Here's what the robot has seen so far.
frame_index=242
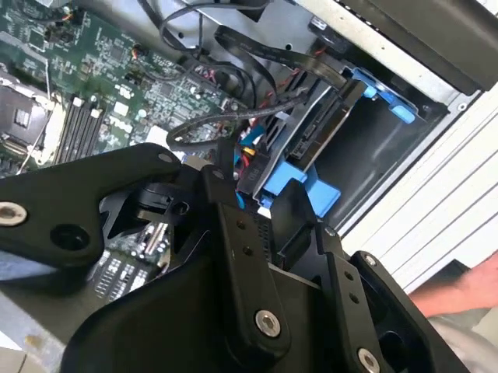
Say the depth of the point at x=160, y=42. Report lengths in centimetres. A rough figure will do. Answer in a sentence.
The range from the camera to the point at x=160, y=42 is 32 cm.
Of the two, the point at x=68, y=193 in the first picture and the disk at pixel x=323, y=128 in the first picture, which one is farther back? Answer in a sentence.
As for the point at x=68, y=193 in the first picture and the disk at pixel x=323, y=128 in the first picture, the farther away is the disk at pixel x=323, y=128 in the first picture.
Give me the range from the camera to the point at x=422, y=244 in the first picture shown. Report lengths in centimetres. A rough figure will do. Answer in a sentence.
The camera is separated from the point at x=422, y=244 in the first picture shown by 44 cm.
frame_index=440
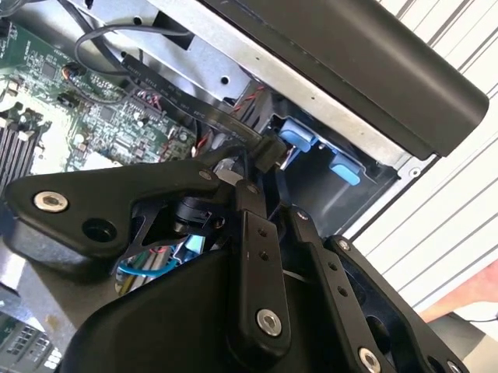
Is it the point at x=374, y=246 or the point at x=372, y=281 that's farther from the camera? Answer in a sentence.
Of the point at x=374, y=246 and the point at x=372, y=281, the more remote from the camera is the point at x=374, y=246.
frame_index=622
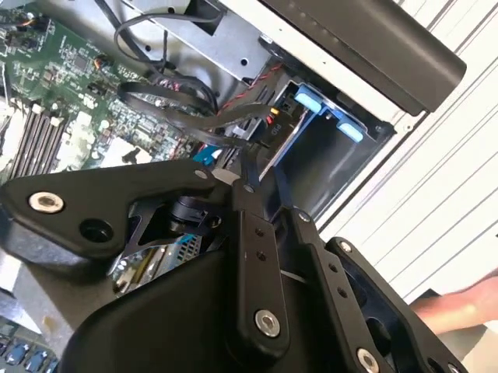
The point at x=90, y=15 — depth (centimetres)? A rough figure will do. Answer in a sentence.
In this image, the depth of the point at x=90, y=15 is roughly 30 cm.
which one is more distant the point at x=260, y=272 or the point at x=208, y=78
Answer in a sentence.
For the point at x=260, y=272 versus the point at x=208, y=78, the deeper object is the point at x=208, y=78.
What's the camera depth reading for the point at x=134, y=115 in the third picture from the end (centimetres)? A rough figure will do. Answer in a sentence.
The camera's distance to the point at x=134, y=115 in the third picture from the end comes out to 35 cm.
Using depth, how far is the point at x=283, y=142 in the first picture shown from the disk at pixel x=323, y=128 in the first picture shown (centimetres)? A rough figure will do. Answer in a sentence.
Measured point to point, the point at x=283, y=142 in the first picture shown and the disk at pixel x=323, y=128 in the first picture shown are 3 cm apart.
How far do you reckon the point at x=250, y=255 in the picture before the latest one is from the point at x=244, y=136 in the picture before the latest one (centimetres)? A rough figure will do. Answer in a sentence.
The actual distance between the point at x=250, y=255 in the picture before the latest one and the point at x=244, y=136 in the picture before the latest one is close to 6 cm.
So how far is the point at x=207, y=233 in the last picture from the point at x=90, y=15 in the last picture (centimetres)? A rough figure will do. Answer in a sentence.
The point at x=207, y=233 in the last picture and the point at x=90, y=15 in the last picture sit about 30 cm from each other.
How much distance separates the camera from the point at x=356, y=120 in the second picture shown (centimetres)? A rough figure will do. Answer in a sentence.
The z-distance from the camera to the point at x=356, y=120 in the second picture shown is 13 cm.
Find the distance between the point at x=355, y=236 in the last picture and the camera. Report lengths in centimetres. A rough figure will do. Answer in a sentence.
The point at x=355, y=236 in the last picture lies at roughly 40 cm from the camera.
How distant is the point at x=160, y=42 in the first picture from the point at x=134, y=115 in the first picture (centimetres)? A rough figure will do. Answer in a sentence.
Measured point to point, the point at x=134, y=115 in the first picture and the point at x=160, y=42 in the first picture are 8 cm apart.
